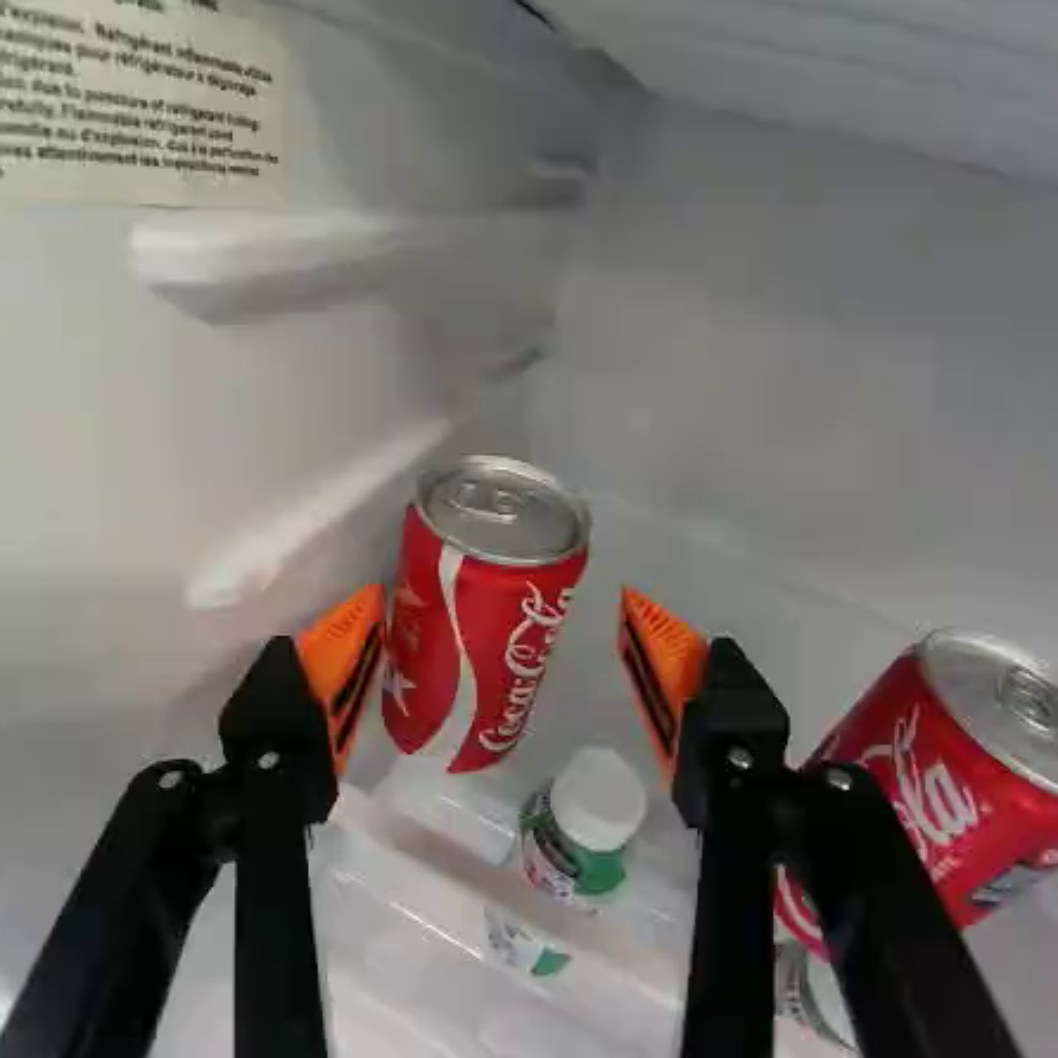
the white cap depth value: 24.1 cm
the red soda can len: 10.6 cm
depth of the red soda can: 15.5 cm
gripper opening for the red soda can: 5.2 cm
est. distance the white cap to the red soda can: 13.7 cm
